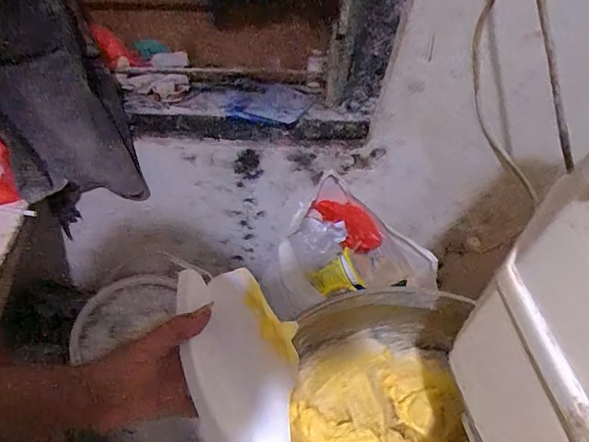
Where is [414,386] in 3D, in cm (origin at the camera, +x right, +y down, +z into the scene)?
(17.9, 24.8, 71.1)

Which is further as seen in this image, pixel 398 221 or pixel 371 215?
pixel 398 221

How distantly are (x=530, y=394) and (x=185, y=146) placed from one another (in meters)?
0.681

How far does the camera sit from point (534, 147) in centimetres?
95.3

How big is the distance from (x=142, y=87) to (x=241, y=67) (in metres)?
0.187

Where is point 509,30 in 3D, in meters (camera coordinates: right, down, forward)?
(0.335, -0.297, 0.752)

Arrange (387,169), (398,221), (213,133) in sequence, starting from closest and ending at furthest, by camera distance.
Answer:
(213,133), (387,169), (398,221)

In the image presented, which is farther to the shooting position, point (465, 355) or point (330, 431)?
point (330, 431)

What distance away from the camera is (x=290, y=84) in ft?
3.059

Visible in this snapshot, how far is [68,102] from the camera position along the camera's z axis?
0.733m

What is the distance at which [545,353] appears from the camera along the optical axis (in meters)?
0.320

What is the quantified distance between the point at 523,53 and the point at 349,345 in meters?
0.549

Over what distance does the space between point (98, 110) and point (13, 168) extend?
0.176 meters

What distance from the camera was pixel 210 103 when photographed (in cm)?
85.5

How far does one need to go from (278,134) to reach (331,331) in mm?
391

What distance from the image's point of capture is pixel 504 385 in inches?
14.93

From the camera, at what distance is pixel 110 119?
0.782 meters

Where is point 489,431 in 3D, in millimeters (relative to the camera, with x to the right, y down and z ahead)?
(162, 176, 400)

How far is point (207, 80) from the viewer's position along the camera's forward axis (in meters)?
0.845

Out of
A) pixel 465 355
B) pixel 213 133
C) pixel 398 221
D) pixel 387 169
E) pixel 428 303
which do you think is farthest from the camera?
pixel 398 221

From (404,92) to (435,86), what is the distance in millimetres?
51

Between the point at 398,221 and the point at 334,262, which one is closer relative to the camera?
the point at 334,262

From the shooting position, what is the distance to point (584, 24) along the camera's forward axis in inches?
30.94
